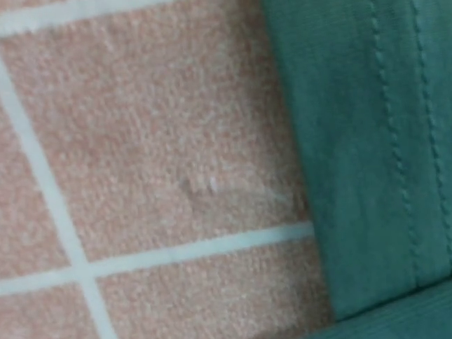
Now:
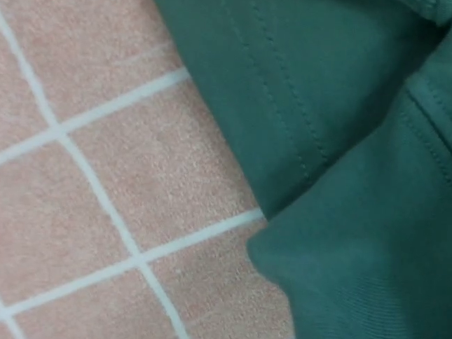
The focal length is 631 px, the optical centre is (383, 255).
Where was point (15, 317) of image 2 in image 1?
out of view
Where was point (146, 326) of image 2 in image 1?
out of view
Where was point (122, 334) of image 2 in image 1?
out of view
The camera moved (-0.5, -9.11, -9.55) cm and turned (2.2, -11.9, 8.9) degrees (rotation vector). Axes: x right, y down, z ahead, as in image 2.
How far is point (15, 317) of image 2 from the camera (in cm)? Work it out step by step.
Same point in image 1: out of view, so can't triangulate
Estimated depth ≈ 18.7 cm
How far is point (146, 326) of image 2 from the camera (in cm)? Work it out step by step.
Same point in image 1: out of view, so can't triangulate
Estimated depth ≈ 18.4 cm
